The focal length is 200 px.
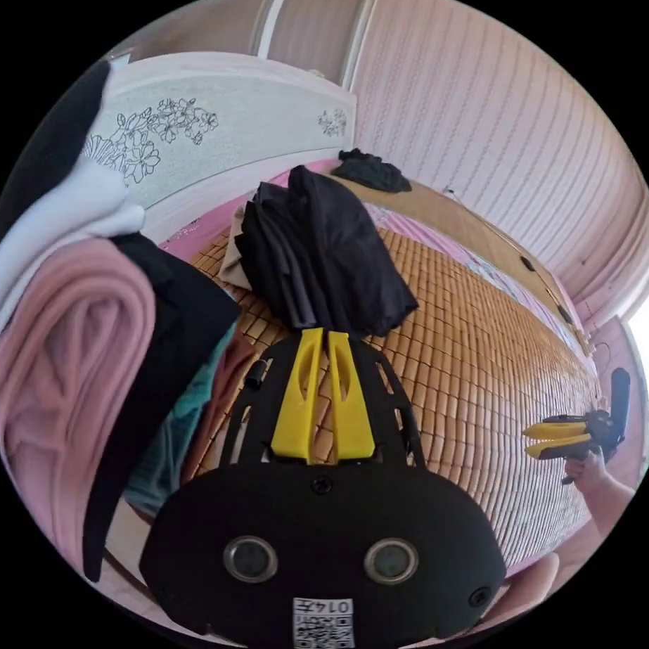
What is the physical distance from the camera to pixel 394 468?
0.156 feet

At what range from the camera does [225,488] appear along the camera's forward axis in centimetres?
4.1

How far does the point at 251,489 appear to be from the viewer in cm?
4.2

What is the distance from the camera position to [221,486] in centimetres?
4.1

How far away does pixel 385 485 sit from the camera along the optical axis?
0.142ft

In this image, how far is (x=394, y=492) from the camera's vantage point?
41mm

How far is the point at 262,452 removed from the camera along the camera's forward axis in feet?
0.187
